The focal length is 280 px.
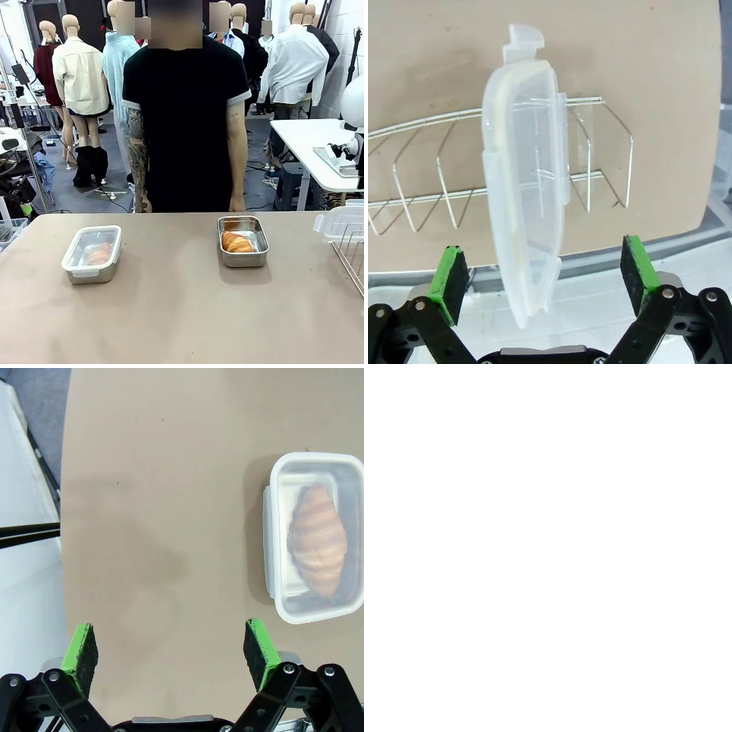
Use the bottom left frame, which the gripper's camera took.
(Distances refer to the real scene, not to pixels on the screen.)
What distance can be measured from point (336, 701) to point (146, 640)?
31.4 centimetres

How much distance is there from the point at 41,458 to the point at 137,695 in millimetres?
1222

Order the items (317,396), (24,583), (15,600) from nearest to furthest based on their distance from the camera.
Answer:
(317,396), (15,600), (24,583)

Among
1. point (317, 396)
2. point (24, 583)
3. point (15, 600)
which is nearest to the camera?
point (317, 396)

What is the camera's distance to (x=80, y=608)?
35.4 cm

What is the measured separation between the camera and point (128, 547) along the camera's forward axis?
0.342 metres

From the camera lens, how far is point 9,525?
0.829 m

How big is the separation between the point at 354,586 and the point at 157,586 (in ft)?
0.868

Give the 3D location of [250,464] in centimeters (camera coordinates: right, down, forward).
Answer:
(8.5, -10.7, 32.6)

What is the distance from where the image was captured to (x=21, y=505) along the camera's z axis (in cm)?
95.4

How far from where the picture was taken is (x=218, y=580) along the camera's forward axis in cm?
34.9

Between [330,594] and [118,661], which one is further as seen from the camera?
[118,661]

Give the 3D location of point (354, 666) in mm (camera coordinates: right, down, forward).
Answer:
(294, 197, 374)

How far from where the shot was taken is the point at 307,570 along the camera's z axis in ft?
1.105

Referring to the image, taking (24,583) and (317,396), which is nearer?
(317,396)

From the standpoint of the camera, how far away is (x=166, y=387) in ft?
1.019

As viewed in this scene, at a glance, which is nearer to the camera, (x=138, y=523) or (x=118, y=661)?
(x=138, y=523)

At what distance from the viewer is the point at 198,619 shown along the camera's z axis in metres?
0.357

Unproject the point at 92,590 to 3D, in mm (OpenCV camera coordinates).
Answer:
(-119, 54, 350)

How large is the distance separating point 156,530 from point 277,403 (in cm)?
23.2

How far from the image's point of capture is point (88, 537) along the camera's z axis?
13.37 inches

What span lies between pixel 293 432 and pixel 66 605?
38.5 cm
